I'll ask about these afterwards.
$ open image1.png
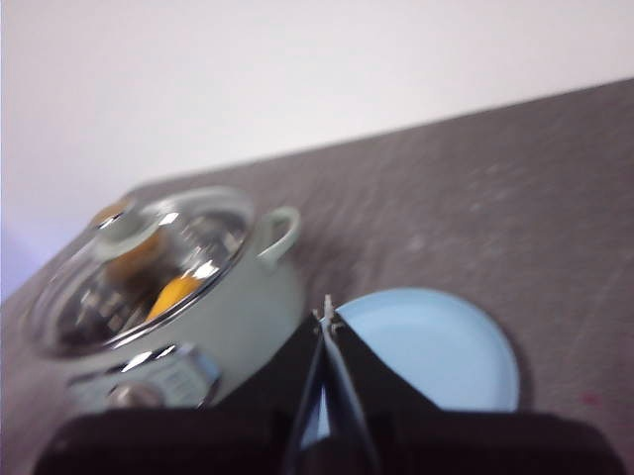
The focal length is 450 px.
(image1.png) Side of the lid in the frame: left.
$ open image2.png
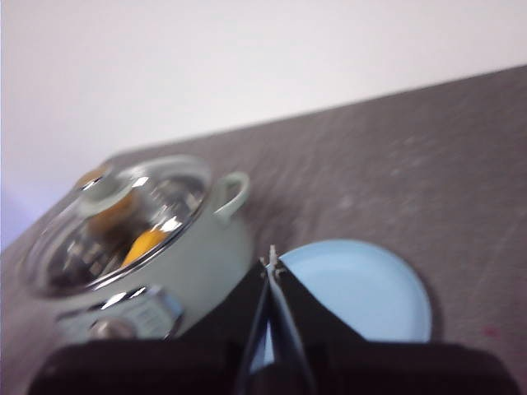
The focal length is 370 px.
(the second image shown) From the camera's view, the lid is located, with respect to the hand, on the left.
